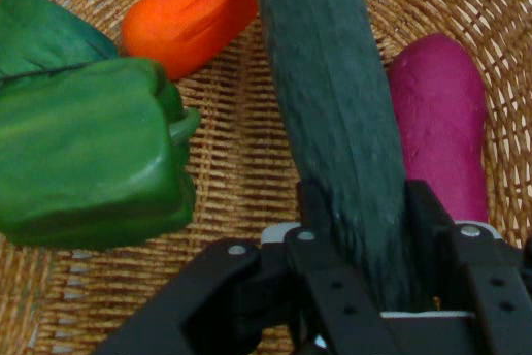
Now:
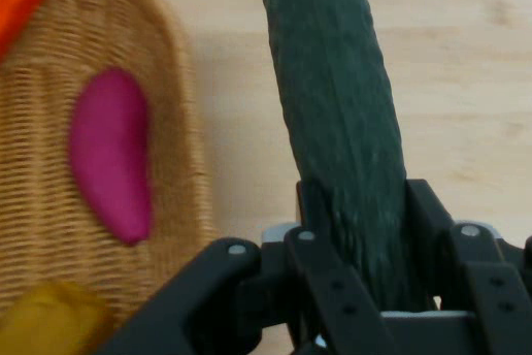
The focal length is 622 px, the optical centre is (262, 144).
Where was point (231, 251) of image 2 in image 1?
on the gripper
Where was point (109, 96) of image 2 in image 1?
[446, 80]
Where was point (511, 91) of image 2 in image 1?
out of view
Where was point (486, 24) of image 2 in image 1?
out of view
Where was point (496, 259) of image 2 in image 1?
on the gripper
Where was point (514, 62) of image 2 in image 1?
out of view
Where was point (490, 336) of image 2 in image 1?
on the gripper
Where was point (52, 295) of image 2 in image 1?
out of view
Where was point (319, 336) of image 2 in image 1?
on the gripper
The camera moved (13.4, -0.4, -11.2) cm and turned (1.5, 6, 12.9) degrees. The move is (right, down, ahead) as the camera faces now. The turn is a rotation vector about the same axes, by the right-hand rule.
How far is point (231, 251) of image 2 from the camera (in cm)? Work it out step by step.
In image 1: it moves with the camera, so can't triangulate
Depth ≈ 14.4 cm
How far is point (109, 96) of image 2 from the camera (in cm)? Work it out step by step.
In image 1: (446, 80)
Lens distortion: small
With the camera's turn undone = (446, 80) rotated by (-1.5, -6, -12.9) degrees = (361, 66)
Disparity in x = 361 - 109 = 252 px
Pixels from centre = 361 - 262 = 99 px
Depth = (focal length * move right - pixels from centre * move ahead) / disparity = (622 * 13.4 - 99 * (-11.2)) / 252 = (8334.8 - (-1108.8)) / 252 = 9443.6 / 252 = 37.5 cm
